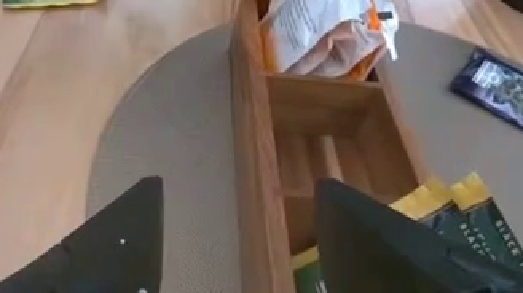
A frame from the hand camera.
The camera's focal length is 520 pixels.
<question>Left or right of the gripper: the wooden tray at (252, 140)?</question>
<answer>The wooden tray at (252, 140)? right.</answer>
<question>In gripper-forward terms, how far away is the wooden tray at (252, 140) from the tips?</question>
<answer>I'd say 0.125 meters.</answer>
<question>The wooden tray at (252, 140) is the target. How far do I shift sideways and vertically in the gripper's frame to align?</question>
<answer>Shift 0.015 meters right and 0.042 meters down.</answer>
